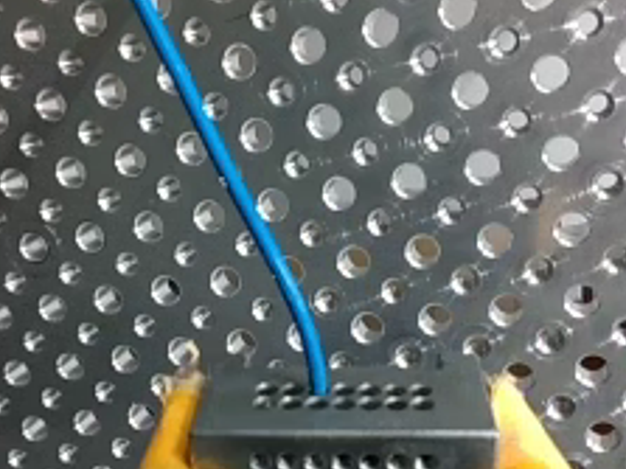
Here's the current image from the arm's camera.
In this picture, how far from the camera is the surface at (554, 419)? About 9.3 inches from the camera.
From the camera, how far is the black connector seen at (343, 447)? 4.4 inches or so.
Tell me how far into the scene the surface at (624, 268) sits, measured from the camera. Maybe 8.7 inches.
Looking at this photo, would you say the surface at (122, 453) is nearer to the camera than the surface at (349, 49)? Nope
depth from camera for the surface at (82, 108) Around 9.9 inches.
What is the distance between the camera and the surface at (29, 290)? Roughly 10.6 inches from the viewpoint.
I need the actual distance from the black connector seen at (343, 447) to the surface at (122, 453), not the on-screen one. That's roughly 7.2 inches.
